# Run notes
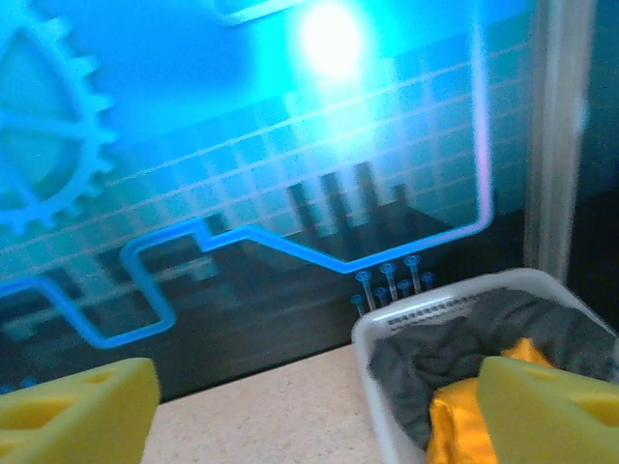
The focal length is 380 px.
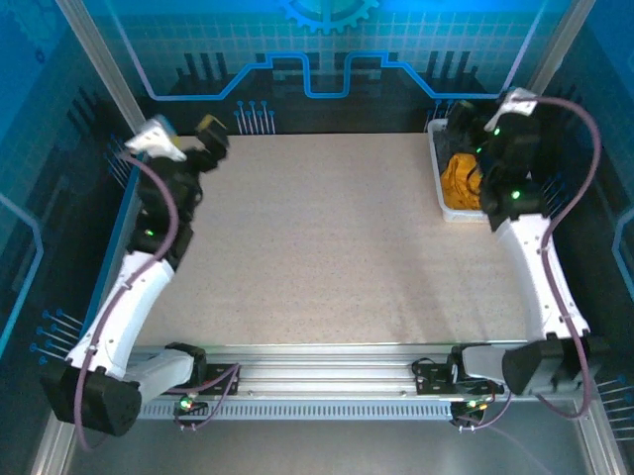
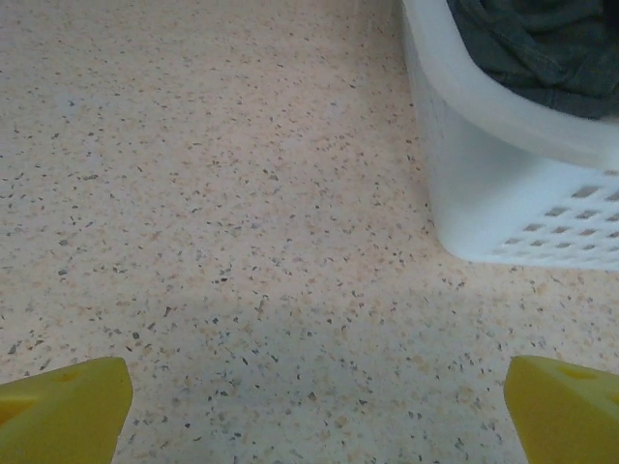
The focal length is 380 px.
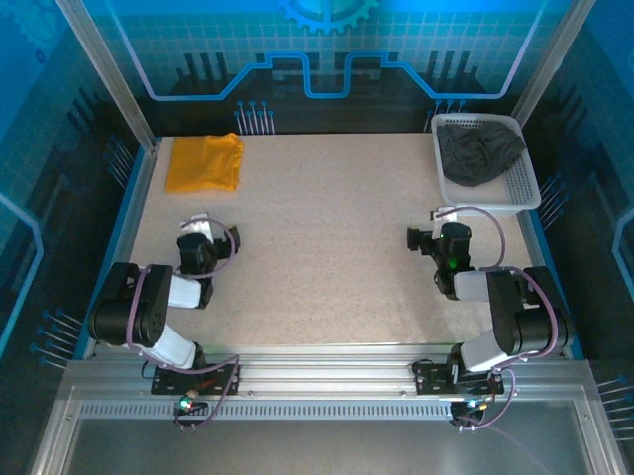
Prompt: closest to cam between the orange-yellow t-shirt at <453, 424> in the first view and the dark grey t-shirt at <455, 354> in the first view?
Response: The orange-yellow t-shirt.

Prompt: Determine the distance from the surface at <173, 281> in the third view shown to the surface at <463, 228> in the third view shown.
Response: 5.1 inches.

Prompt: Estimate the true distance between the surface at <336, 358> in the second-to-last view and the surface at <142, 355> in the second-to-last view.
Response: 3.1 inches.

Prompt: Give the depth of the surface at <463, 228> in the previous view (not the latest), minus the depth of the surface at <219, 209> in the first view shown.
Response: -11.9 inches.

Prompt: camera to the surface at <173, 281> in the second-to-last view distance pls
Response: 6.8 inches.

